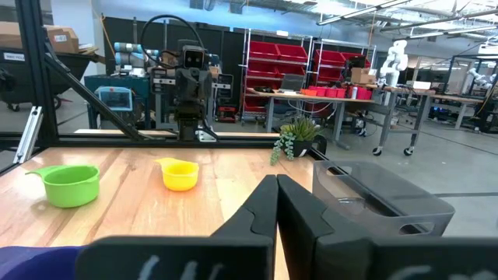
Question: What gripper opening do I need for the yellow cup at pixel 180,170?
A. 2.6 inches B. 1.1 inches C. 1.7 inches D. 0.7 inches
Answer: A

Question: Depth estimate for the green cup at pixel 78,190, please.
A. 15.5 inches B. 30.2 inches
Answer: A

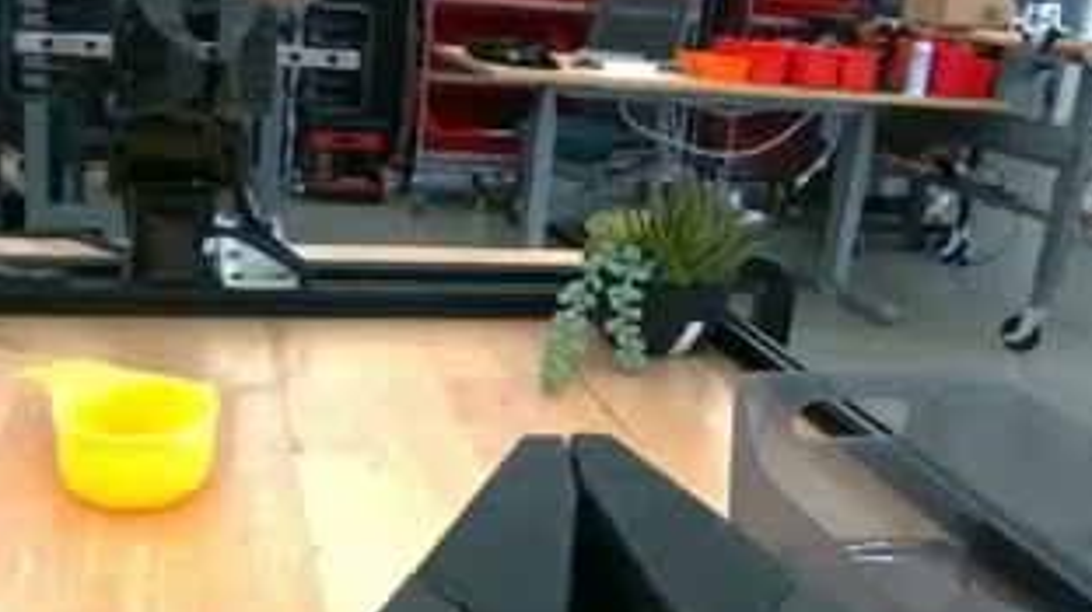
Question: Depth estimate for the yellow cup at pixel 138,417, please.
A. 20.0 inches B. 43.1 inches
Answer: A

